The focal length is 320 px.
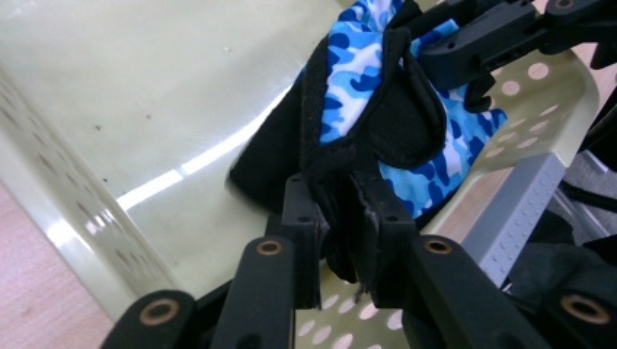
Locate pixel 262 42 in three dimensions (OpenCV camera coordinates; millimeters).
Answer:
(-28, -81, 193)

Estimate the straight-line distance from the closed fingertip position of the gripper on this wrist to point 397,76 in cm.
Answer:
5.1

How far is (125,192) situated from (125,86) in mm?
55

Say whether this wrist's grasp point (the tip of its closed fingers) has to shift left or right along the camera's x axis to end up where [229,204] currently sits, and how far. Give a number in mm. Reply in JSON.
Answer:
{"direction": "left", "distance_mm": 49}

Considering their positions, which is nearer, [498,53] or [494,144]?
[498,53]

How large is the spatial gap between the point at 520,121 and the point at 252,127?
0.144m

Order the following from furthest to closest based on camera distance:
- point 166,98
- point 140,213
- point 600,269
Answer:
1. point 600,269
2. point 166,98
3. point 140,213

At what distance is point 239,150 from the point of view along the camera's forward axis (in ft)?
0.544

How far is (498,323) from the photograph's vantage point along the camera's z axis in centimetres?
4.6

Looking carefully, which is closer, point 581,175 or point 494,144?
point 494,144

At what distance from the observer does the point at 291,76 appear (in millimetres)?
193

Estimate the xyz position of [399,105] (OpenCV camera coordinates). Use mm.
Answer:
(33, -25, 114)

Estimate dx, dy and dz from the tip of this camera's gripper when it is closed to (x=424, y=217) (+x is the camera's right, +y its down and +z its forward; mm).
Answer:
(33, 9, 4)

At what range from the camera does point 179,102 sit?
16.3 centimetres

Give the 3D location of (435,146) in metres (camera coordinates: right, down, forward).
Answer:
(0.050, -0.011, 0.124)

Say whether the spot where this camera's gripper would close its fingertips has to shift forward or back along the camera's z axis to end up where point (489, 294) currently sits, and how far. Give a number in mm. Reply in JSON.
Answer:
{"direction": "back", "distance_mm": 62}

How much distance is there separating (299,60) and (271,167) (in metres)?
0.113

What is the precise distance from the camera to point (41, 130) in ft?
0.419

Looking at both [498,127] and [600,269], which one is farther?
[600,269]

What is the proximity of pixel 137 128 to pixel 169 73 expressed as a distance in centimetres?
3.6

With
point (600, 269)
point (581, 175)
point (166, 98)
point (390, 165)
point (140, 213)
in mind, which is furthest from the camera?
point (581, 175)

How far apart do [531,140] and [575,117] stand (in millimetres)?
20

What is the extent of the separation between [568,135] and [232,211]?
0.153m

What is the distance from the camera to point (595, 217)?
4.391 feet

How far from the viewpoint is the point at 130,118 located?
0.496 ft

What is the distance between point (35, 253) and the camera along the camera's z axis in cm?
12.3

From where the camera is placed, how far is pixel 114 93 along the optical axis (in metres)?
0.152
